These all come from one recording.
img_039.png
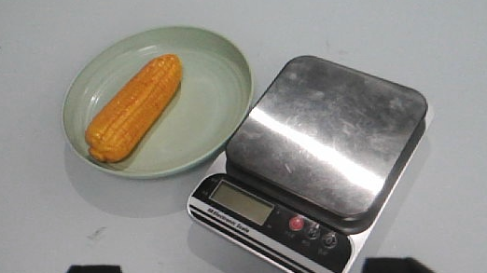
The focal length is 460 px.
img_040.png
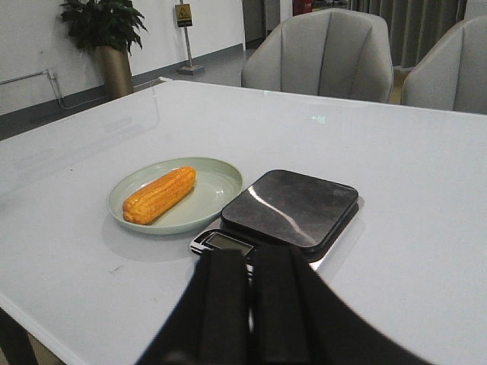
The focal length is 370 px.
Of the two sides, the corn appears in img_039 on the left.
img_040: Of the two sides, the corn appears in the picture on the left.
